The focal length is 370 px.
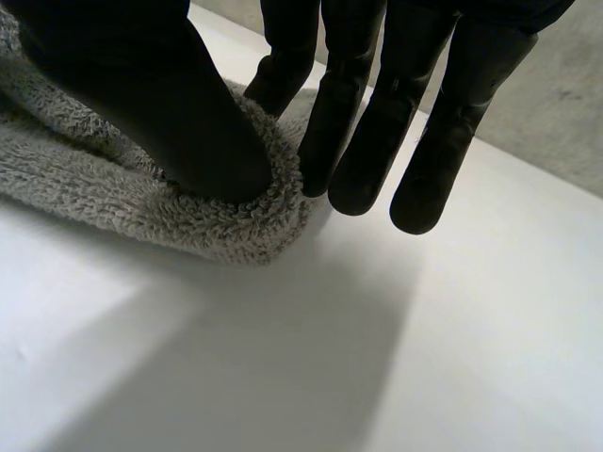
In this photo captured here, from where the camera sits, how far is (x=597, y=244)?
0.457 m

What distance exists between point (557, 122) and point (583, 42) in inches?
4.26

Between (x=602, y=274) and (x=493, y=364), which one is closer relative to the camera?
(x=493, y=364)

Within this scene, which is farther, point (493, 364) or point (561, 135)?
point (561, 135)

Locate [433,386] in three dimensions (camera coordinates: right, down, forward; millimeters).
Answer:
(97, 117, 263)

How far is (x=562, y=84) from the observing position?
0.535 meters

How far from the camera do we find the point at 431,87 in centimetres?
61.0

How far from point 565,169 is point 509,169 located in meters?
0.120

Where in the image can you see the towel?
(104, 188)

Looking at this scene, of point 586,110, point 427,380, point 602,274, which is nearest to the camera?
point 427,380

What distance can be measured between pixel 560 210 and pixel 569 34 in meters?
0.251

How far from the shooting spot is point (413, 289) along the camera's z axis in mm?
314

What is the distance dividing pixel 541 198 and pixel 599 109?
0.174m

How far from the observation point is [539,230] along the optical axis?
0.431 m

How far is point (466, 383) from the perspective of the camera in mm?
272

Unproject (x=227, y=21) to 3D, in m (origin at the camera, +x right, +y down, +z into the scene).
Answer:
(-0.137, -0.392, 0.716)

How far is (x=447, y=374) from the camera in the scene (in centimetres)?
27.1

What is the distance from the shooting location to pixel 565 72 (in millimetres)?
528
